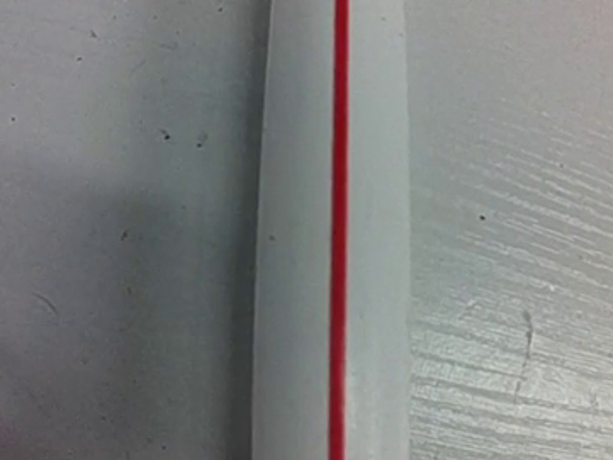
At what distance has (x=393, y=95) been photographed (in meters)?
0.11

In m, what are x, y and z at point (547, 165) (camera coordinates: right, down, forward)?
(0.050, -0.013, 0.112)

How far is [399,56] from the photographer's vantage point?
0.11 m

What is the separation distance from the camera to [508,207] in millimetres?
110

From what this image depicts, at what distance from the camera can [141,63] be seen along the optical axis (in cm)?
11.5

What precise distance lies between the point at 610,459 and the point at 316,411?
0.06m

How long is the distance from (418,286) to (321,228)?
23mm

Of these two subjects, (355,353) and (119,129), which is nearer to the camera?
(355,353)

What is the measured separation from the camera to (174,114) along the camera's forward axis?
0.11 metres

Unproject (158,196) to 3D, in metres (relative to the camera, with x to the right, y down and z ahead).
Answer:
(-0.029, -0.006, 0.110)

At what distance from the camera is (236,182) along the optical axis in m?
0.11

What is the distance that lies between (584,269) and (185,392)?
8.2cm

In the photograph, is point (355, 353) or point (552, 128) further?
point (552, 128)

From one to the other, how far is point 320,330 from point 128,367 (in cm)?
3.9

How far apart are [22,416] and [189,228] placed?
5.1cm

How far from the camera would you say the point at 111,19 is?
11.8cm

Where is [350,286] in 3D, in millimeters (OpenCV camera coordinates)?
(7, 9, 95)

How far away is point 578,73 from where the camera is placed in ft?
0.38

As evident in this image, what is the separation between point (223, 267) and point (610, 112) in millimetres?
90

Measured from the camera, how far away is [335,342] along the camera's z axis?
0.09 metres
